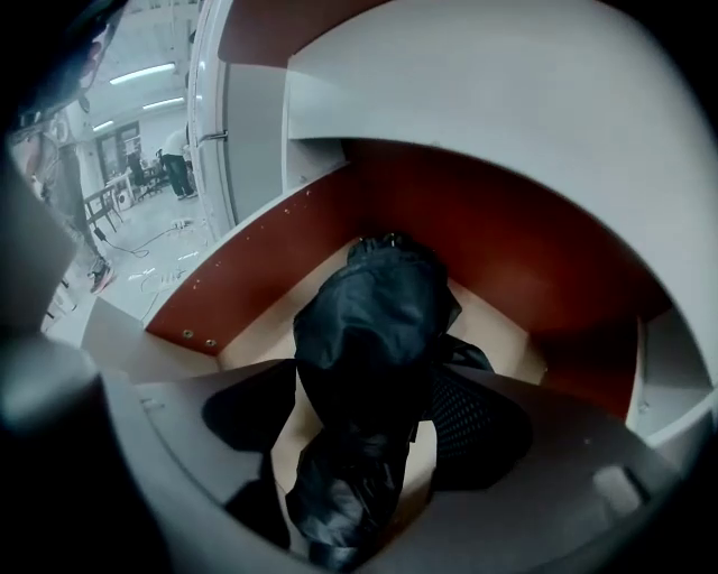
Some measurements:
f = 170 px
- Is pixel 224,205 more distant from the camera than 240 millimetres?
- yes
- how far is pixel 224,205 from pixel 242,210 in real life
A rough figure will do.
- 53 millimetres
- Tell me which of pixel 242,210 and pixel 233,165 is more distant from the lens.
- pixel 242,210
